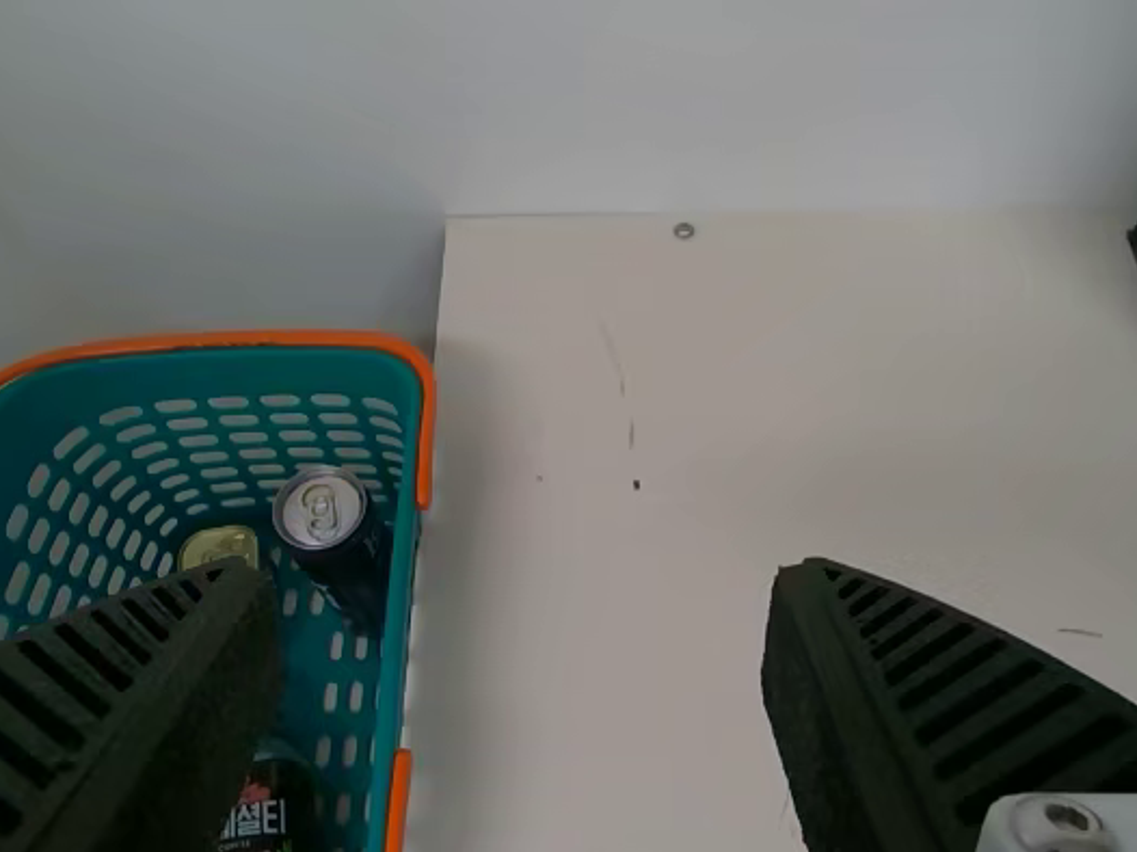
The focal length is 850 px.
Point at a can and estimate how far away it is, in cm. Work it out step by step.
Position in the image: (327, 520)
Edge pixels: (304, 572), (382, 525)
Size in pixels = sqrt((382 - 304)^2 + (572 - 525)^2) = 91 px
Actual size: about 5.2 cm
Distance from the camera = focal length * actual size / size in pixels = 850 * 5.2 / 91 = 48.6 cm
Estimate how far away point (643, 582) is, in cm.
47.9
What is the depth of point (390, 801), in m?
0.362
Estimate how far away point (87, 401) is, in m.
0.521
